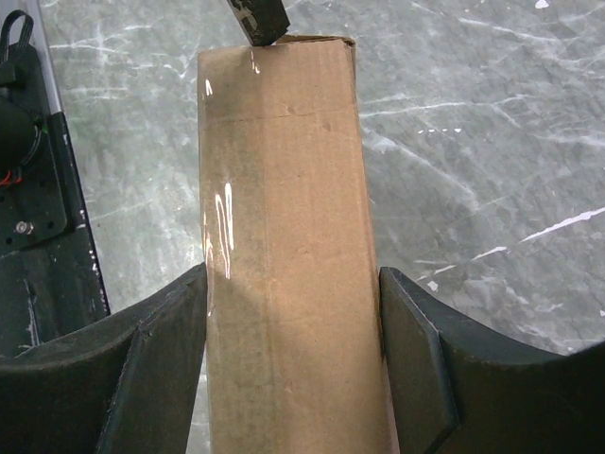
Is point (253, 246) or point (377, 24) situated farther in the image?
point (377, 24)

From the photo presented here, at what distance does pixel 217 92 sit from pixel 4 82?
1.154 feet

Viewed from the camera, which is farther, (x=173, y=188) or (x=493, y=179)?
(x=173, y=188)

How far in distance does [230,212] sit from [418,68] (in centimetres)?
27.0

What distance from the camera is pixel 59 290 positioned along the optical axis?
1.158 feet

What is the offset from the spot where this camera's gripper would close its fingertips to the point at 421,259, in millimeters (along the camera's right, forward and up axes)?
(93, 166, -7)

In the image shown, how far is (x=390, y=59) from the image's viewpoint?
0.350 meters

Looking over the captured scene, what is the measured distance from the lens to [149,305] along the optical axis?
10.5 cm

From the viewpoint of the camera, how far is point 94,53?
396 mm

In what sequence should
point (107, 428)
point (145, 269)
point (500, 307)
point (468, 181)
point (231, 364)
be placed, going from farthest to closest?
point (145, 269) > point (468, 181) > point (500, 307) > point (231, 364) > point (107, 428)

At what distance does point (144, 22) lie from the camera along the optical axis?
0.394 meters

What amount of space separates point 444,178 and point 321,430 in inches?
9.62

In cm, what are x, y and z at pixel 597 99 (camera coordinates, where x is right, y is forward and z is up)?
(23.7, 31.8, 10.2)

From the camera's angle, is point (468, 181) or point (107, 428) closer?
point (107, 428)

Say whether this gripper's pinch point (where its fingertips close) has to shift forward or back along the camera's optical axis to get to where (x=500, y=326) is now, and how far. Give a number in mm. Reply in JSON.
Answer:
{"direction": "forward", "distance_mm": 149}

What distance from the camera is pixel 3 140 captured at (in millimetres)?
340

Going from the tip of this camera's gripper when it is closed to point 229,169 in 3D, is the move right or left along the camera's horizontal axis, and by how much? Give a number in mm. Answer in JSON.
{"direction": "left", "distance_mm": 25}

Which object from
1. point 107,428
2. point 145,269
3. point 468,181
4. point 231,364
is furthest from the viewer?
point 145,269

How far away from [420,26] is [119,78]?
27.8cm

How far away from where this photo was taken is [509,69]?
33.3 cm

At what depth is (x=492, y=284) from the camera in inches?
11.99

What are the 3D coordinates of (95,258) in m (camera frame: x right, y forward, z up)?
(-0.178, 0.357, -0.027)

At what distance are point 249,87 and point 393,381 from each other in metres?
0.113

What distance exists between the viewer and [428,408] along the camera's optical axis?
88 mm

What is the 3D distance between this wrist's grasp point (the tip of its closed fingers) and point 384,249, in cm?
18.4

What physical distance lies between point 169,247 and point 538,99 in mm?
327

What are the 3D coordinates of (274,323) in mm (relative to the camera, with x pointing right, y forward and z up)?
(-9, 137, -32)
